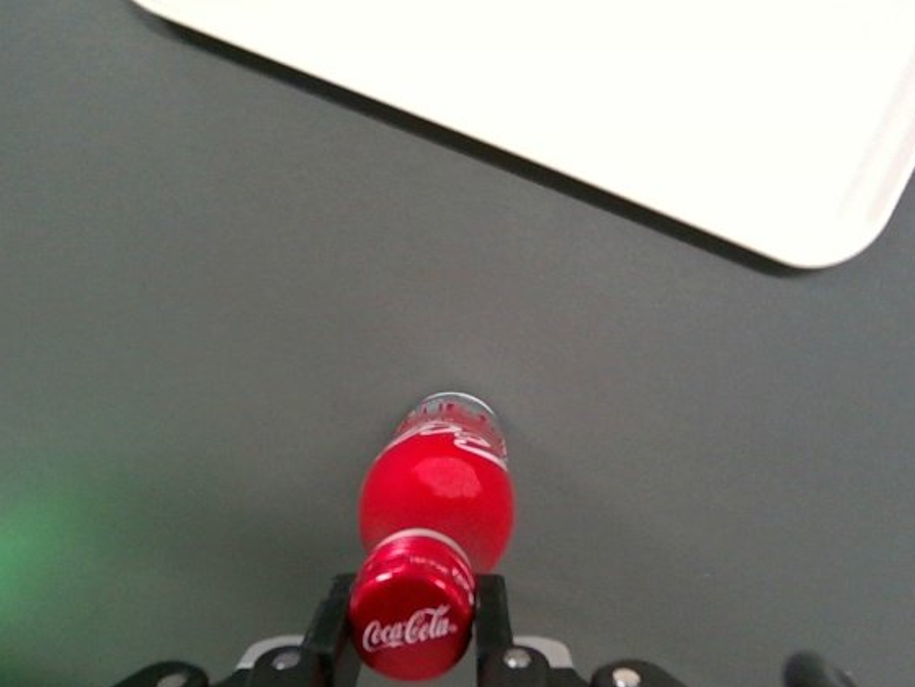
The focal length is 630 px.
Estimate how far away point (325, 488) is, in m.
0.325
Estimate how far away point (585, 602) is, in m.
0.327
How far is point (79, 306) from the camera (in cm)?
31.7
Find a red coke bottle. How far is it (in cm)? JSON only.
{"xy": [435, 514], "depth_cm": 18.3}
